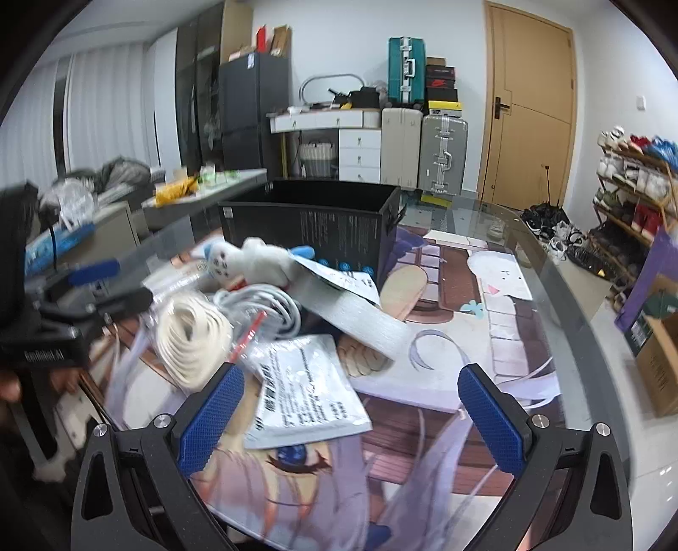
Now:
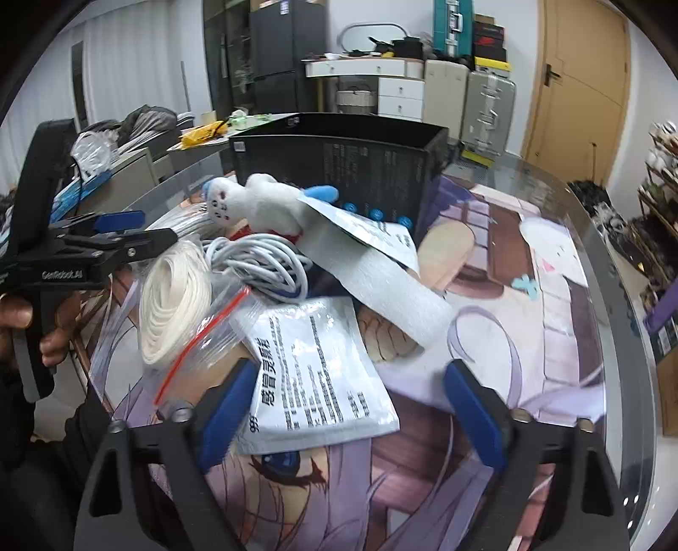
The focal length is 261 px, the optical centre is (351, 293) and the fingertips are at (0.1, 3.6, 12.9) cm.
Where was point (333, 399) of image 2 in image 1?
[318, 406]
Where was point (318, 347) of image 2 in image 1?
[307, 371]
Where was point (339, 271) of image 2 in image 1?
[322, 309]
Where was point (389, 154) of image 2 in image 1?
[351, 218]
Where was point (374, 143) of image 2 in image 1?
[340, 210]
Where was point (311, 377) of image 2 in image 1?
[301, 391]
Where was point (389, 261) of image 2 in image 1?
[360, 298]
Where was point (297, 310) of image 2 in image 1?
[290, 344]
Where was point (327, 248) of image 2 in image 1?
[312, 294]
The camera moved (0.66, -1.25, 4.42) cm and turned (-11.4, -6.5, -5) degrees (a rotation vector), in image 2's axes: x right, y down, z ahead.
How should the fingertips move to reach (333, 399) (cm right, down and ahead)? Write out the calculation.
Match in image 1: (318, 406)
Lens distortion: small
With the camera's turn undone = (318, 406) rotated by (11.4, 6.5, 5) degrees = (342, 346)
Disparity in y = 346 - 399 = -53 px
Pixels from centre = 346 - 293 = 53 px
Depth = (focal length · move down - pixels from centre · move ahead) / disparity = (261 · (-1.25) - 53 · 4.42) / (-53) = (-326.25 - 234.26) / (-53) = -560.51 / (-53) = 10.6 cm
Right of the camera ≈ -0.8 cm
Down from the camera ≈ 4.5 cm
Offset = (right, down, depth) - fingertips = (-0.8, 4.5, 10.6) - (0.1, 3.6, 12.9) = (-0.9, 0.9, -2.3) cm
Between the fingers? yes
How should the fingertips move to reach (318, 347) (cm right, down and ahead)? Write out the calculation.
Match in image 1: (307, 371)
Lens distortion: small
With the camera's turn undone = (307, 371) rotated by (11.4, 6.5, 5) degrees = (334, 314)
Disparity in y = 314 - 347 = -33 px
Pixels from centre = 314 - 293 = 21 px
Depth = (focal length · move down - pixels from centre · move ahead) / disparity = (261 · (-1.25) - 21 · 4.42) / (-33) = (-326.25 - 92.82) / (-33) = -419.07 / (-33) = 12.7 cm
Right of the camera = (x - centre x) · depth / focal length = (318 - 351) · 12.7 / 261 = -1.6 cm
Down from the camera = (y - centre y) · depth / focal length = (347 - 293) · 12.7 / 261 = 2.6 cm
Offset = (right, down, depth) - fingertips = (-1.6, 2.6, 12.7) - (0.1, 3.6, 12.9) = (-1.7, -1.0, -0.2) cm
Between the fingers? yes
